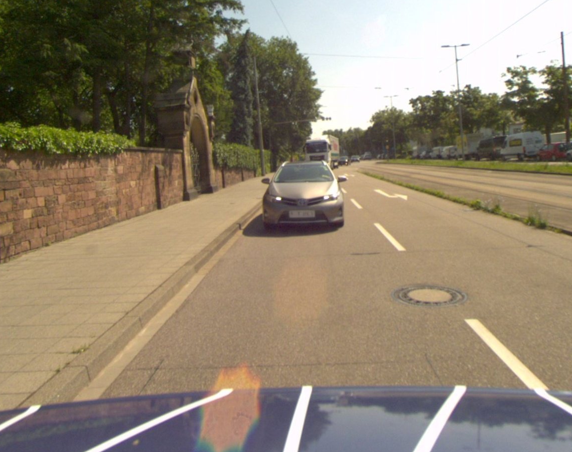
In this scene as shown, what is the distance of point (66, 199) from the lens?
9.30 meters

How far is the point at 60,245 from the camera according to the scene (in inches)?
359

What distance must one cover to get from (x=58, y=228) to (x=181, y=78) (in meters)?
10.2

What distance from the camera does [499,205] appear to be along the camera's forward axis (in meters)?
12.6

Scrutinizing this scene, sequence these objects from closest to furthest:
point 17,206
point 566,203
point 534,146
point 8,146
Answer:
point 8,146
point 17,206
point 566,203
point 534,146

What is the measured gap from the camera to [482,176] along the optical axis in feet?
78.9

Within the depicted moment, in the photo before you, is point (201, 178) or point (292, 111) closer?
point (201, 178)

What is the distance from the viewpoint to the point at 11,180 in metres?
7.69

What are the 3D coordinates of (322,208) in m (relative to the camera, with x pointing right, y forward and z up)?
(0.81, 9.78, 0.41)

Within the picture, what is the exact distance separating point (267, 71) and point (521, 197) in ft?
149

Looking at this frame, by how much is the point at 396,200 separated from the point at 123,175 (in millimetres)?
9039

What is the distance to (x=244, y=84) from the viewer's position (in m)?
43.5

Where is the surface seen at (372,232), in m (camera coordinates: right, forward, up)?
(1.87, 9.76, -0.10)

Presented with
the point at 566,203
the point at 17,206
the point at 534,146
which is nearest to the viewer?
the point at 17,206

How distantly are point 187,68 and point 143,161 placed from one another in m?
7.14

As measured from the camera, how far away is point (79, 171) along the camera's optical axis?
985 cm

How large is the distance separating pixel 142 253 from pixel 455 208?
8.86m

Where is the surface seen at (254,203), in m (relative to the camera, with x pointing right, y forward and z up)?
(-1.04, 15.83, 0.83)

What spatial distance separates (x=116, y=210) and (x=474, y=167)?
26389 mm

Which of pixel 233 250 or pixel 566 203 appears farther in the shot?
pixel 566 203

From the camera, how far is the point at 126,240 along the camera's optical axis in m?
9.72

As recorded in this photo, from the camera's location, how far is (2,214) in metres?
7.52

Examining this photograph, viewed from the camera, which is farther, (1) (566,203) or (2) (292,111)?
(2) (292,111)
